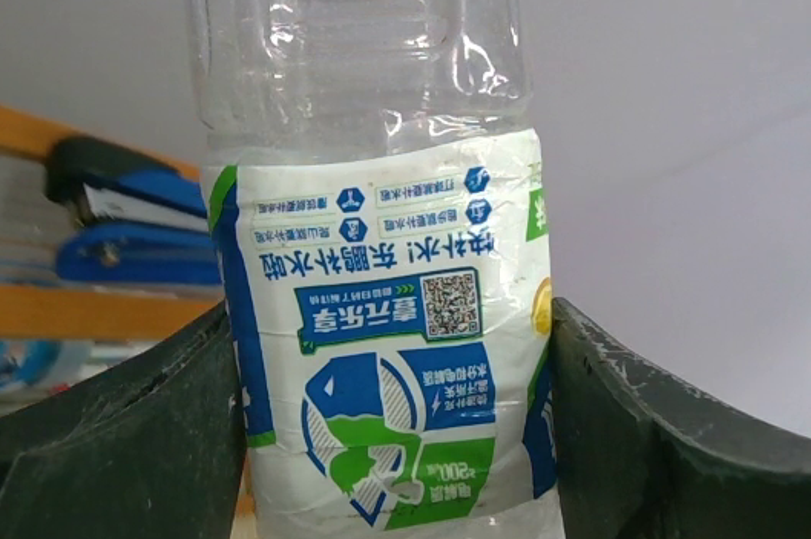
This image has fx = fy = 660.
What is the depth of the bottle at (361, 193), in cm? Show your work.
Physical size: about 5.7 cm
Opposite edges: (209, 205), (540, 180)
Size in pixels = sqrt((540 - 209)^2 + (205 - 180)^2) = 332 px
Distance = focal length * physical size / size in pixels = 660 * 5.7 / 332 = 11.3 cm
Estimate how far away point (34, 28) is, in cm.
34.3
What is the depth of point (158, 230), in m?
0.307
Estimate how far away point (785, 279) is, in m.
0.806
